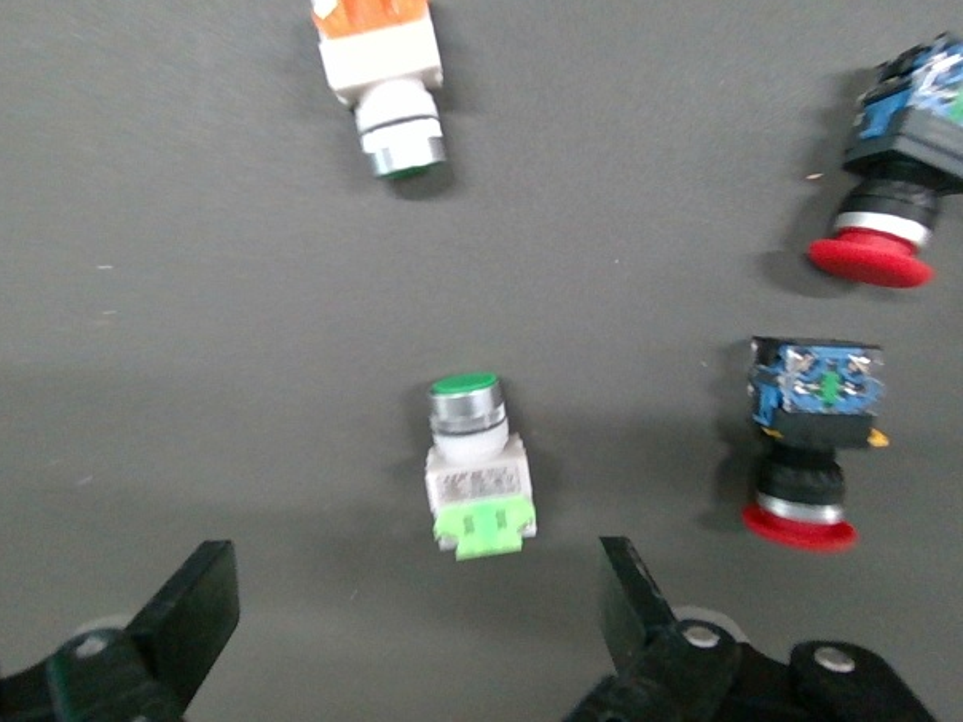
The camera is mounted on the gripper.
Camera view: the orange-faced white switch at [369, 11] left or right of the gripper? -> My answer: left.
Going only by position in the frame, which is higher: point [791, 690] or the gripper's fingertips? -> The gripper's fingertips are higher in the frame.
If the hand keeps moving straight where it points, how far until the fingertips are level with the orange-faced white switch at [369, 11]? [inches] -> It's 1.8 in.
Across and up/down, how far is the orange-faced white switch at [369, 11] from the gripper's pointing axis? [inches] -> Move 0.7 in left and 6.5 in up.
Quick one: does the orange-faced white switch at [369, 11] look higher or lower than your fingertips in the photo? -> In the photo, the orange-faced white switch at [369, 11] appears higher than the fingertips.
